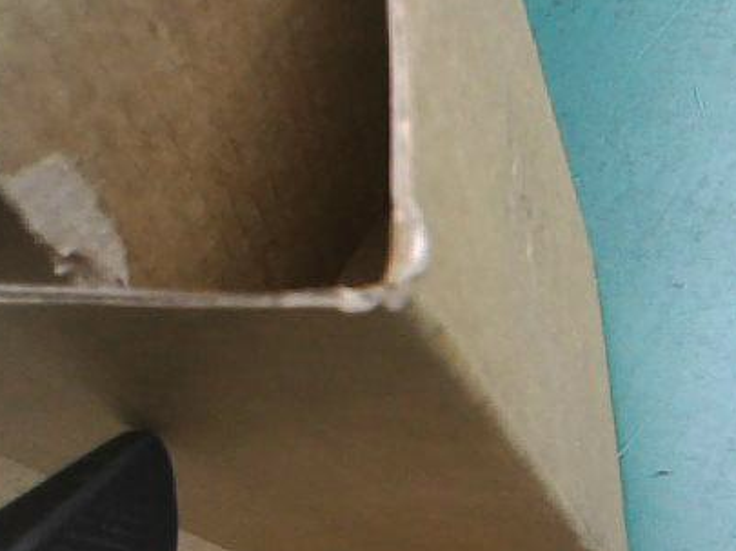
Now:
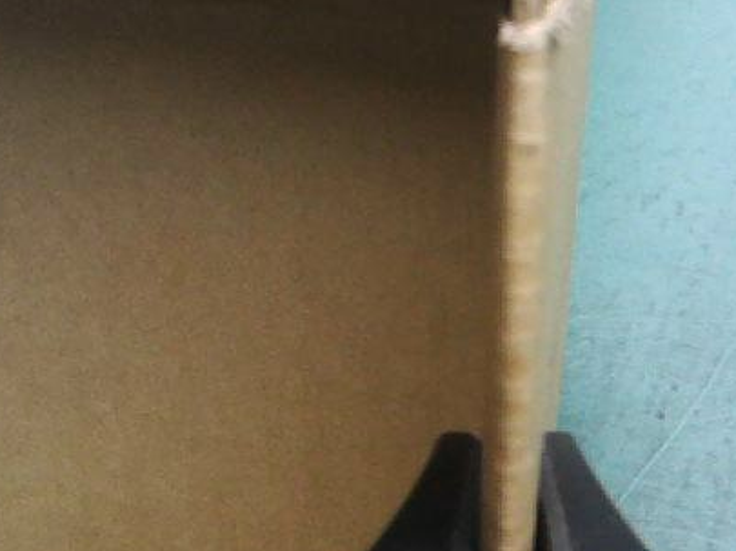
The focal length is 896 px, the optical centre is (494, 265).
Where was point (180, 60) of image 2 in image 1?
out of view
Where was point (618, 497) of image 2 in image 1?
[665, 21]
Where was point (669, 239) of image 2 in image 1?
out of view
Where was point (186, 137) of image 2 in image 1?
out of view
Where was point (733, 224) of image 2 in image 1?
out of view
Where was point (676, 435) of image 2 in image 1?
out of view
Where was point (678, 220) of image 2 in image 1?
out of view
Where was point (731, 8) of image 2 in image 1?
out of view
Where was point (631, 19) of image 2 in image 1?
out of view
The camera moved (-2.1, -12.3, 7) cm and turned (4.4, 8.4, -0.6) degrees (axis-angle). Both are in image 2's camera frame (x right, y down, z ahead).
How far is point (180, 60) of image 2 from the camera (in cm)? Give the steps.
Match in image 1: out of view, so can't triangulate
Estimated depth ~ 18.0 cm
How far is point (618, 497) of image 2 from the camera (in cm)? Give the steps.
Match in image 1: (665, 21)
Lens distortion: small
Without the rotation = (665, 21) rotated by (-4.4, -8.4, 0.6) degrees = (532, 98)
Parallax in y = 98 - 497 = -399 px
Pixels from centre = 98 - 265 = -167 px
Depth = (focal length * move down - pixels from centre * move ahead) / parallax = (896 * (-12.3) - (-167) * 7) / (-399) = (-11020.8 - (-1169)) / (-399) = -9851.8 / (-399) = 24.7 cm
